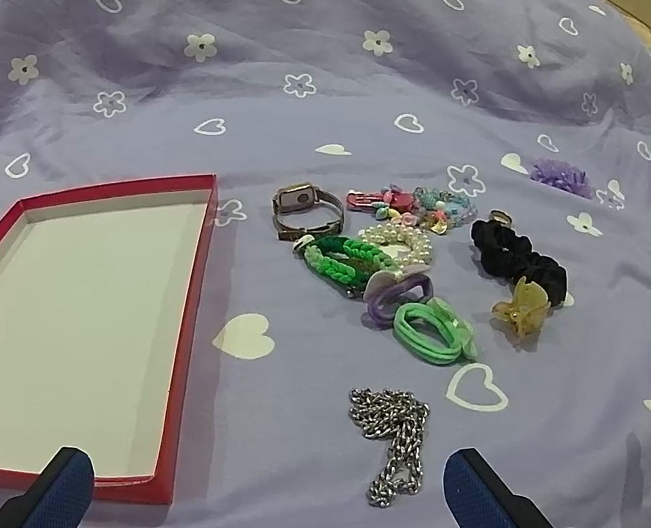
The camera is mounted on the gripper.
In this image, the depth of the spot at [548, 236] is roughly 36.7 cm.
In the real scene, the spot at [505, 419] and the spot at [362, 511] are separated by 9.5 cm, point to point.
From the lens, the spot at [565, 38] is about 56.4 cm away.
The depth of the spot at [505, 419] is 20.1 cm.
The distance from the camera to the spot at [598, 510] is 14.1 cm.
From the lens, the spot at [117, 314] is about 25.8 cm away.
